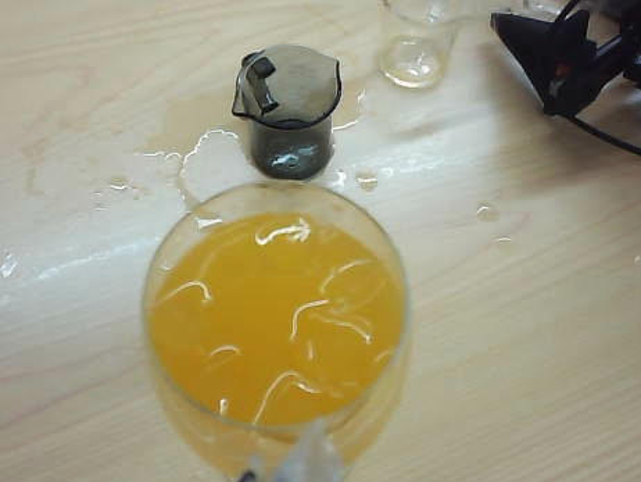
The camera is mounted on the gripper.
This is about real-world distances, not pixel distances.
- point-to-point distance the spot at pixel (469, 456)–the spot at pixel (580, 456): 5.8 cm
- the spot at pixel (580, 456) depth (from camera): 32.9 cm
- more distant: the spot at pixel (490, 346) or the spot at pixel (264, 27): the spot at pixel (264, 27)
